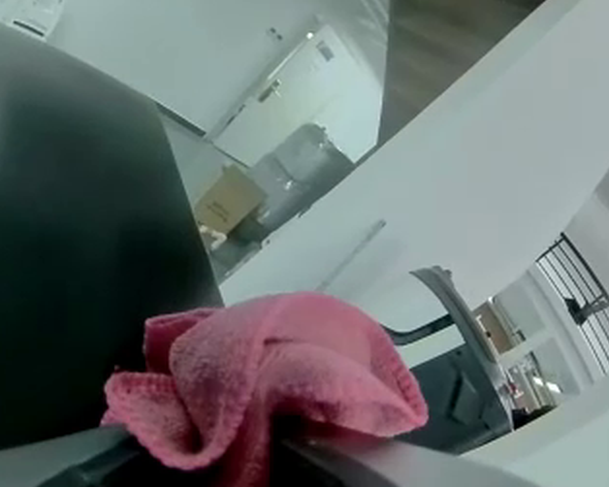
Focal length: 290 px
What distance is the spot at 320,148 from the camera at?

About 2249 mm.

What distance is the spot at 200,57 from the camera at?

About 2728 mm.

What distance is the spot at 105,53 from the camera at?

About 2175 mm.

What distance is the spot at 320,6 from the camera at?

About 2868 mm.

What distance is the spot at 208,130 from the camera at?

About 3411 mm.

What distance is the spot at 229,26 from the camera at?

About 2632 mm.

